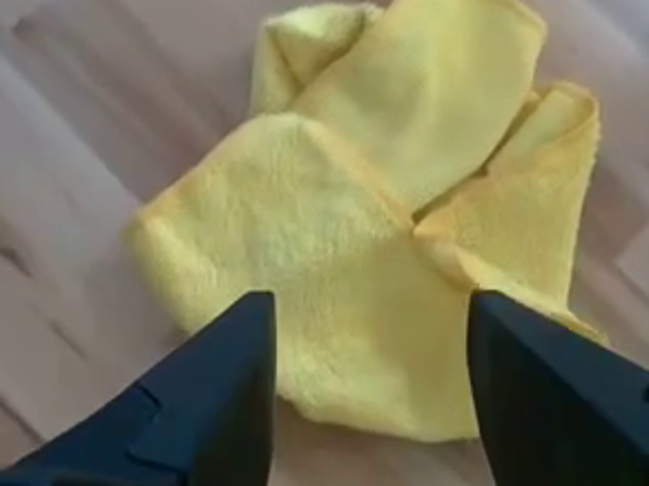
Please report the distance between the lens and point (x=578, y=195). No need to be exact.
12 inches
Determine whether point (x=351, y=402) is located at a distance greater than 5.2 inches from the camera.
yes
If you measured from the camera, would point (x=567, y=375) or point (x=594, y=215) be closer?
point (x=567, y=375)
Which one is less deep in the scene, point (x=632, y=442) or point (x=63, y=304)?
point (x=632, y=442)
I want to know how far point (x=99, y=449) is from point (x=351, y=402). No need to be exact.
9 inches
